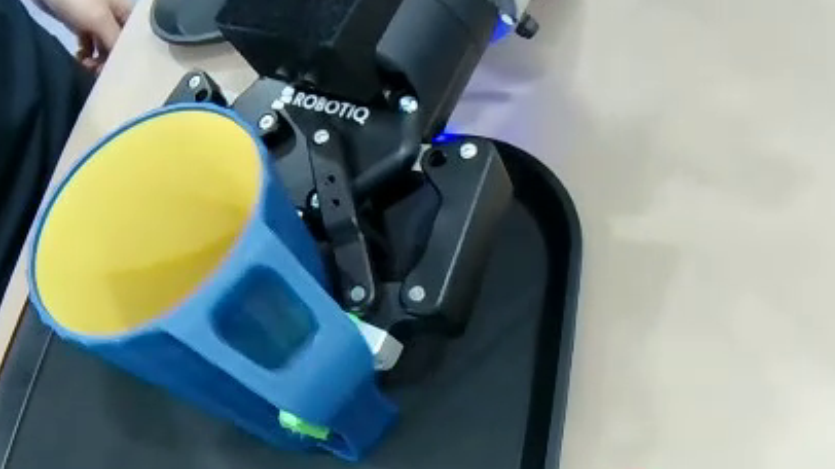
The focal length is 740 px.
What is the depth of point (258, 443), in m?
0.286
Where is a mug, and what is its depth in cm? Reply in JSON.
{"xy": [198, 301], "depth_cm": 17.8}
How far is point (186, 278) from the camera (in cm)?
25.3
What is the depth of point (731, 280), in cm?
26.2
